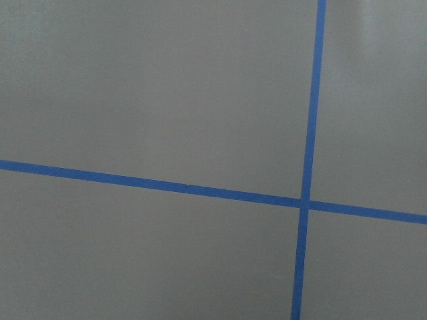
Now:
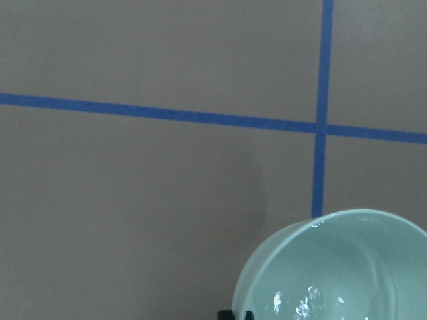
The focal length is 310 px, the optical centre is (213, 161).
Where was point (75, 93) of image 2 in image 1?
[107, 168]
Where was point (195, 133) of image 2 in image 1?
[201, 204]
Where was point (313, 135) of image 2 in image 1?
[298, 209]
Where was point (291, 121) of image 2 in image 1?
[281, 196]
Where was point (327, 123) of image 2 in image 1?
[310, 199]
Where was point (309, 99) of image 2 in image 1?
[295, 179]
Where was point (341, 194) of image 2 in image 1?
[321, 259]
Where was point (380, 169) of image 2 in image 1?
[354, 239]
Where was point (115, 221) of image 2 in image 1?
[132, 276]
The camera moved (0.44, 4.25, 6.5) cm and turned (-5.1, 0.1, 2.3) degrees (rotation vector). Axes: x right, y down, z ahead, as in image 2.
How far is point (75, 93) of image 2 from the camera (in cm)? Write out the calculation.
Same point in image 1: (107, 168)
Lens distortion: small
Corrected for the turn = (107, 168) rotated by (5.1, -0.1, -2.3) degrees = (106, 145)
Disparity in y = 145 - 93 = 52 px
Pixels from centre = 145 - 161 = -16 px
Depth = (focal length * move down - pixels from centre * move ahead) / disparity = (310 * 4.25 - (-16) * 6.5) / 52 = (1317.5 - (-104)) / 52 = 1421.5 / 52 = 27.3 cm
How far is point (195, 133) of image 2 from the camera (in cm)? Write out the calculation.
Same point in image 1: (201, 204)
Lens distortion: small
Corrected for the turn = (201, 204) rotated by (5.1, -0.1, -2.3) degrees = (202, 177)
Disparity in y = 177 - 133 = 44 px
Pixels from centre = 177 - 161 = 16 px
Depth = (focal length * move down - pixels from centre * move ahead) / disparity = (310 * 4.25 - 16 * 6.5) / 44 = (1317.5 - 104) / 44 = 1213.5 / 44 = 27.6 cm
